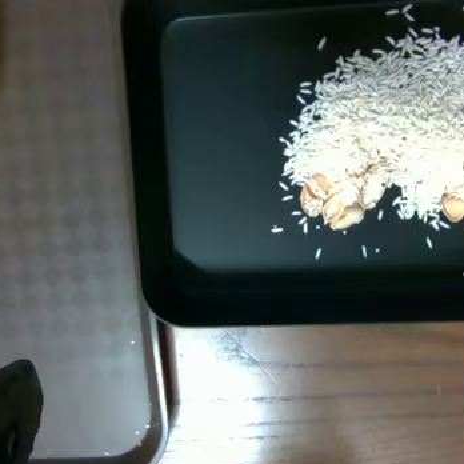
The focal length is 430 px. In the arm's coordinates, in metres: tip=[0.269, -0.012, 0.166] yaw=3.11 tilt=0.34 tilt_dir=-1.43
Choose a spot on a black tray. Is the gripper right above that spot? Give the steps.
Black tray: at (220, 55)
Spot straight below the gripper: (264, 267)
Gap right in the picture ≈ -0.026 m
Gap up in the picture ≈ 0.127 m
Picture right, in the arm's axes = (cos(yaw), sin(yaw)) = (cos(3.11), sin(3.11)) = (-1.000, 0.032)
Picture up, in the arm's axes = (-sin(yaw), cos(yaw)) = (-0.032, -1.000)
Move = gap right × picture right + gap up × picture up = -0.026 × (-1.000, 0.032) + 0.127 × (-0.032, -1.000) = (0.022, -0.128) m
New position = tip + move = (0.269, -0.012) + (0.022, -0.128) = (0.291, -0.140) m
Length of the move = √(0.022² + (-0.128)²) = 0.130 m
Lined up (within 0.02 m)? 0.130 ≥ 0.02, so no
